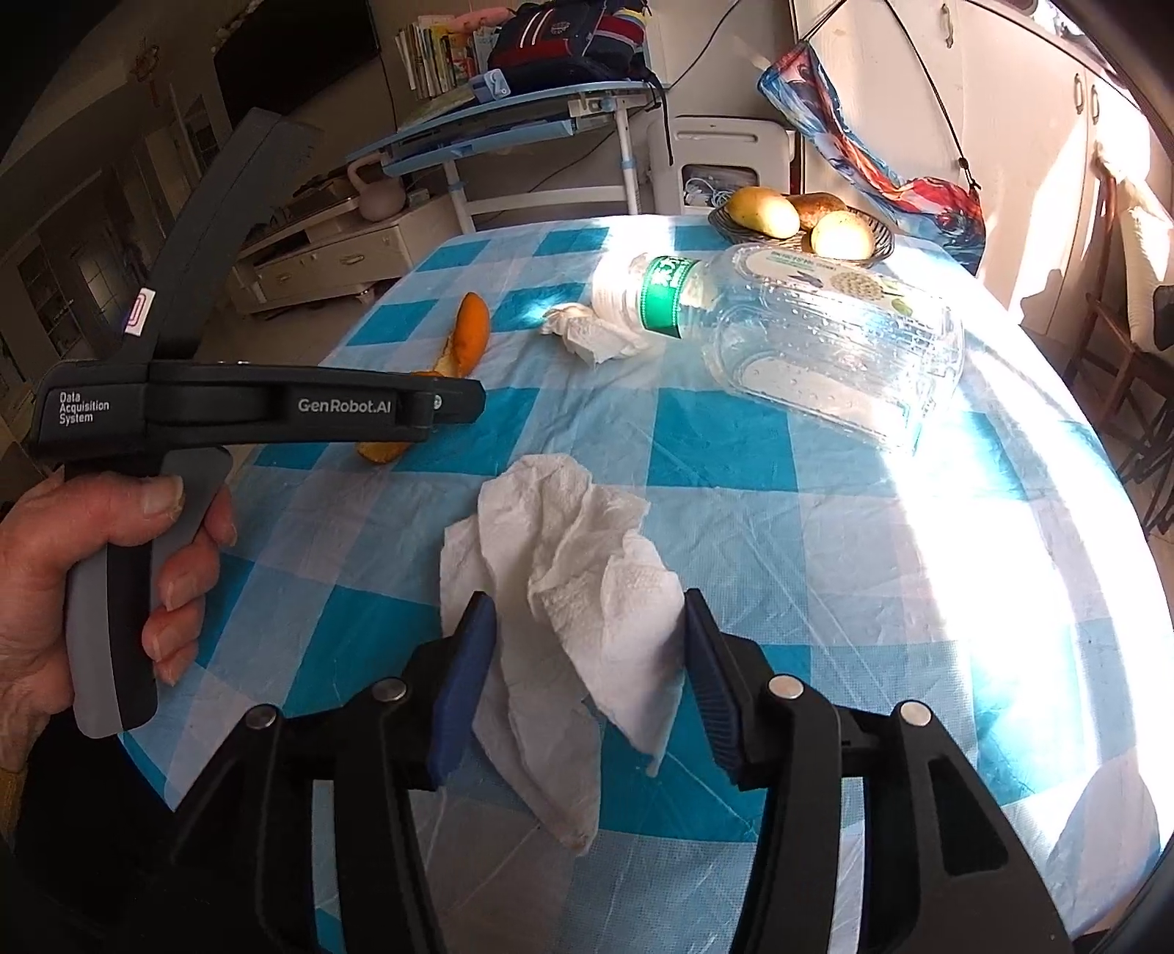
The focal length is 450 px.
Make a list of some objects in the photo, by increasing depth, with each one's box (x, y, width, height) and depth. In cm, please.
- crumpled white tissue: [440, 455, 243, 398], 10.6 cm
- clear plastic bottle: [621, 244, 343, 206], 13.0 cm
- crumpled white tissue: [541, 249, 122, 116], 19.7 cm
- dark woven basket: [707, 206, 187, 60], 28.2 cm
- blue folding desk: [348, 81, 304, 153], 74.8 cm
- white tv cabinet: [227, 194, 234, 120], 130.3 cm

